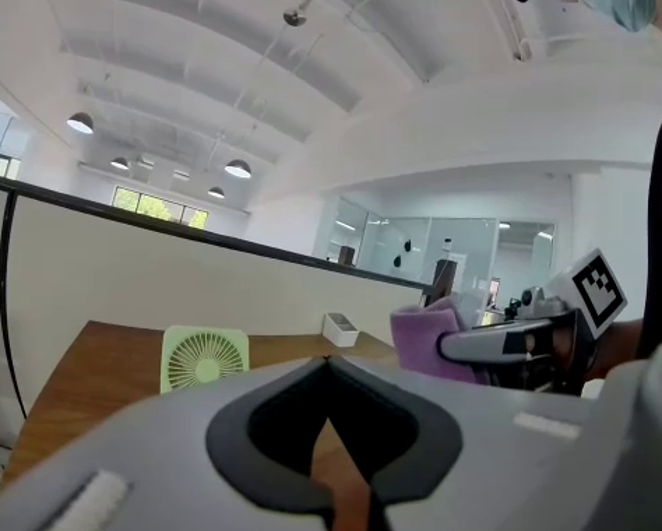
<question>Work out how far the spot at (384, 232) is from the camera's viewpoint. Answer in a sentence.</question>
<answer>The depth is 4.70 meters.</answer>
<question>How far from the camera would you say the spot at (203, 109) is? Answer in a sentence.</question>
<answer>It's 3.12 meters away.</answer>
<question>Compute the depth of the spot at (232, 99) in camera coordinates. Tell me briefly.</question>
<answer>Looks like 2.99 meters.</answer>
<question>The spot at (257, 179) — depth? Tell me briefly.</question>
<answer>Roughly 5.42 meters from the viewpoint.</answer>
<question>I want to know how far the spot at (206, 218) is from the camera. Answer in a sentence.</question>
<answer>Its depth is about 5.08 meters.</answer>
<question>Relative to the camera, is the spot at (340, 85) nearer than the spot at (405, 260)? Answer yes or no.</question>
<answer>Yes.</answer>
